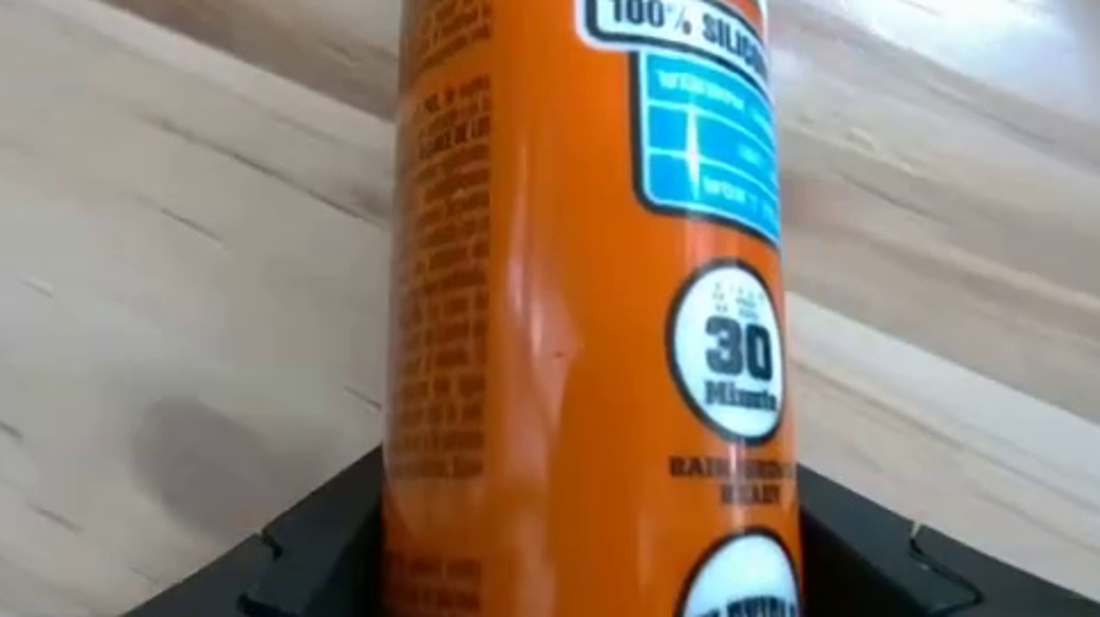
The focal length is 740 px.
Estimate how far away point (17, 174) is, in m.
0.125
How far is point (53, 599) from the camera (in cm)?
10.6
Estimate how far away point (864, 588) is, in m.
0.067
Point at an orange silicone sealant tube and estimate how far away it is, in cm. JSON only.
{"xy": [593, 554], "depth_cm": 6.1}
